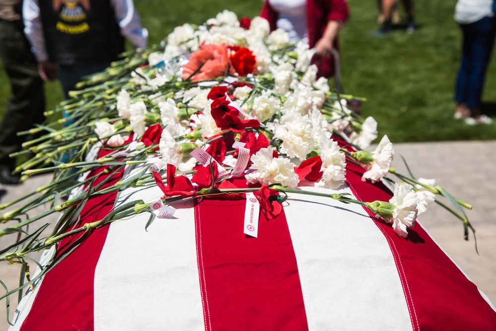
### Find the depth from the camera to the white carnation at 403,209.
35.7 inches

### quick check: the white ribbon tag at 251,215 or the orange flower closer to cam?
the white ribbon tag

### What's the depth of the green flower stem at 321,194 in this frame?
36.0 inches

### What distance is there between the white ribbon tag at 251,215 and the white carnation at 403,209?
7.7 inches

